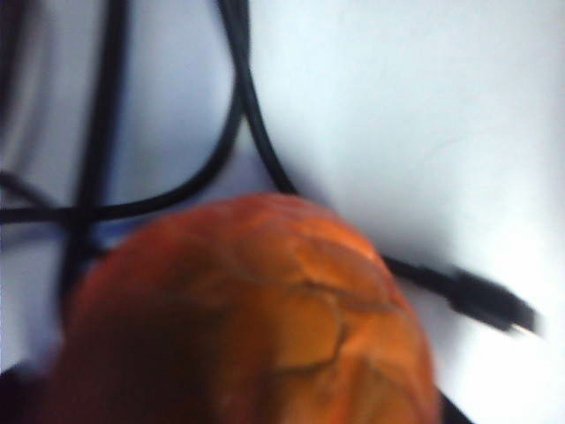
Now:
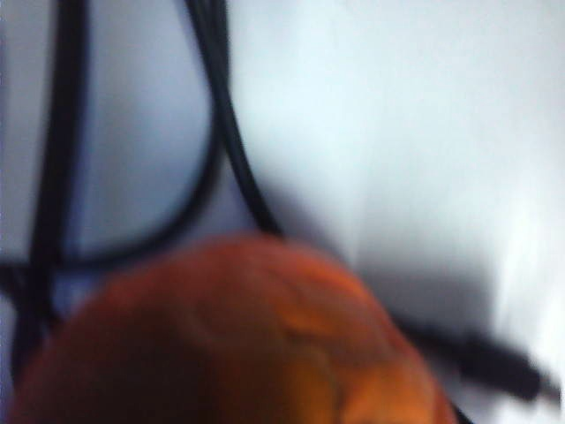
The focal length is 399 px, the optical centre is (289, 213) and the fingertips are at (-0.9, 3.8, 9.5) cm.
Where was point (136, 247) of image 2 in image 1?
[164, 202]
